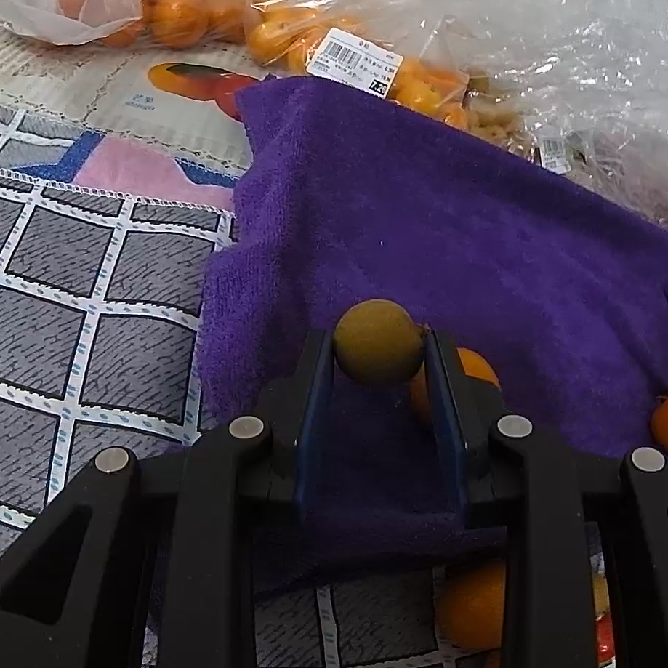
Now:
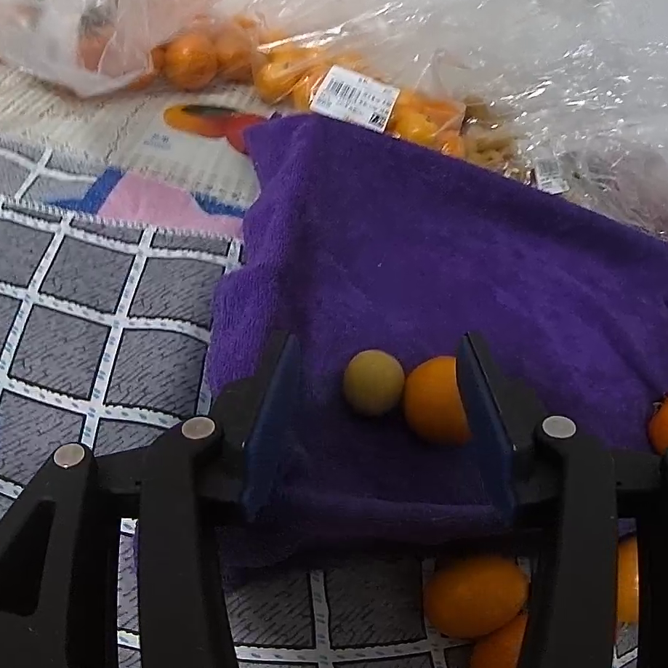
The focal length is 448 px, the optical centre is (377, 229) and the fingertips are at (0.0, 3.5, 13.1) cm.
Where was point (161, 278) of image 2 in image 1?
[142, 255]
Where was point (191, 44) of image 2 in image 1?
out of view
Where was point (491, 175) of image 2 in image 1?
[498, 151]
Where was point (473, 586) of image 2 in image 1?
[493, 598]
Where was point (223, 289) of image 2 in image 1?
[215, 270]
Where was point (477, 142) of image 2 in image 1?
[480, 116]
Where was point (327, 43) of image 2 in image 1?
[327, 3]
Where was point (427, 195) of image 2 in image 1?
[432, 169]
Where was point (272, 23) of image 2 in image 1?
out of view
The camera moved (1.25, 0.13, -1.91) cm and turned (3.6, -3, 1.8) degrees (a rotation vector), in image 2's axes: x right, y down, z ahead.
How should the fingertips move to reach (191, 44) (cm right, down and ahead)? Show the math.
In image 1: out of view, so can't triangulate
Depth by eye ≈ 27.3 cm
Right of the camera ≈ -12.9 cm
Down from the camera ≈ -12.8 cm
Offset = (right, down, depth) - fingertips = (-12.9, -12.8, 27.3) - (0.0, 3.5, 13.1) = (-12.9, -16.3, 14.2) cm
If I closed now, would that point be between the fingertips? no
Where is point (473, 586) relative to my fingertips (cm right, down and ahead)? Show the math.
In image 1: (493, 598)
Lens distortion: too large to triangulate
Depth by eye ≈ 10.4 cm
Right of the camera ≈ 3.0 cm
Down from the camera ≈ 11.1 cm
Offset = (right, down, depth) - fingertips = (3.0, 11.1, 10.4) - (0.0, 3.5, 13.1) = (3.0, 7.6, -2.7) cm
If I closed now, would that point be between the fingertips? no
